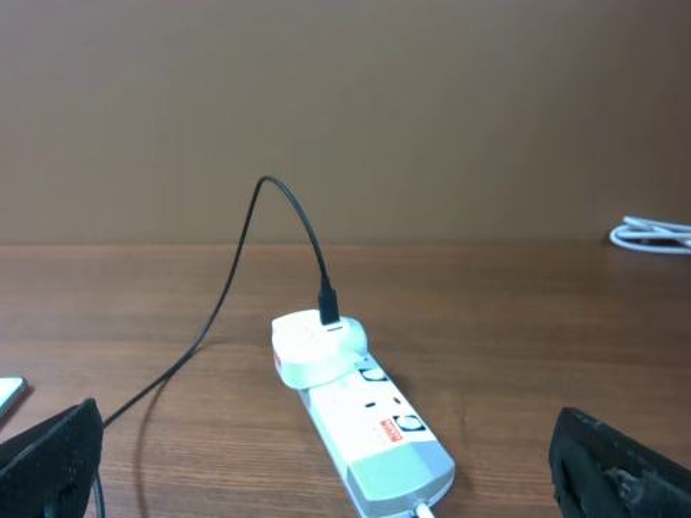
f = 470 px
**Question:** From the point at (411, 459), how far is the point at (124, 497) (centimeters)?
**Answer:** Estimated: 18.3 cm.

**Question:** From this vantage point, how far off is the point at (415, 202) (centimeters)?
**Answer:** Its depth is about 62.3 cm.

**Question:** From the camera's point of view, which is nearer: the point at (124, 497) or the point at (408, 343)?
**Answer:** The point at (124, 497), by the look of it.

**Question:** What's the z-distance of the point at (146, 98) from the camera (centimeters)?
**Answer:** Close to 57.6 cm.

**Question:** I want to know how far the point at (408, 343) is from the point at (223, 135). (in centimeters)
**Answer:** Estimated: 35.6 cm.

